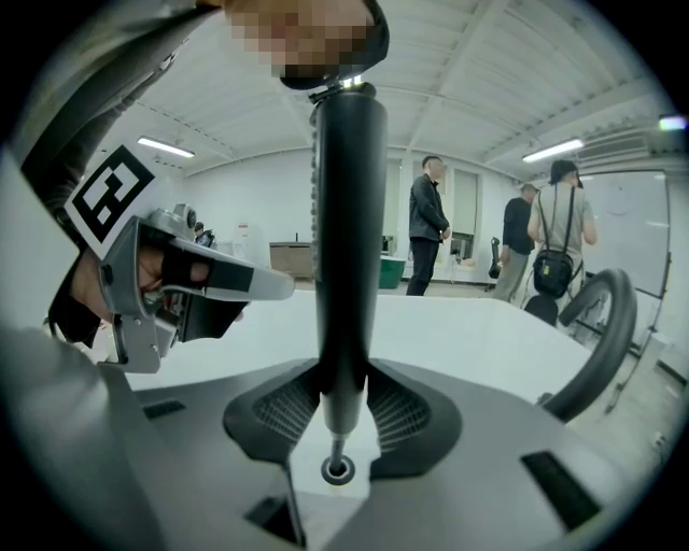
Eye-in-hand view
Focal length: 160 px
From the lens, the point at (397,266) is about 2.51 m away.
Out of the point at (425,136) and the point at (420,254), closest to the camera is the point at (420,254).
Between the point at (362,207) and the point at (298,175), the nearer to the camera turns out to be the point at (362,207).
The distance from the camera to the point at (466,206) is 2.88 m.
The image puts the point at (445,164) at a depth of 2.61 m.
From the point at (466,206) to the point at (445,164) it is 1.00 m.
